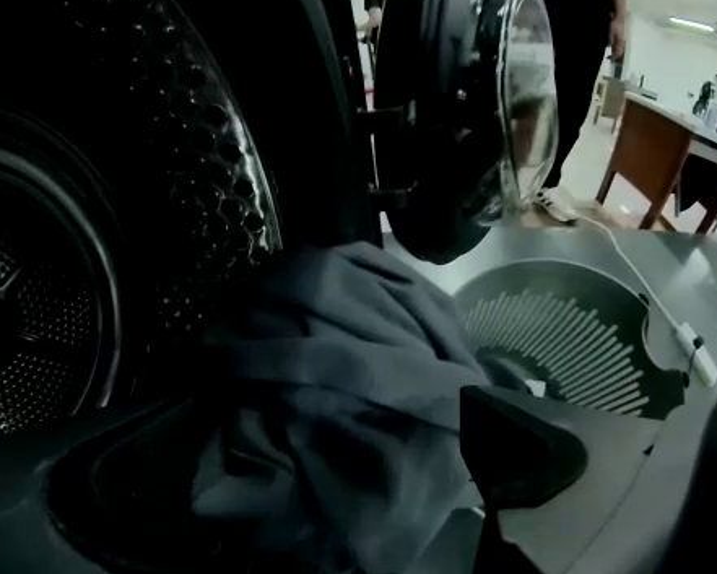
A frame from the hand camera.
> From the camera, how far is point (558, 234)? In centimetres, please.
Approximately 73.7 centimetres.
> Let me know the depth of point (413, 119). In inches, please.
Approximately 6.7 inches.
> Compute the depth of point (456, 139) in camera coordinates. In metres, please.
Approximately 0.182 metres.
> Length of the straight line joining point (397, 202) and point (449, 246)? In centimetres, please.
Approximately 12.5 centimetres.
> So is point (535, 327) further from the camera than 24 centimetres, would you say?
Yes.
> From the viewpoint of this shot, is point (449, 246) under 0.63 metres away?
Yes.
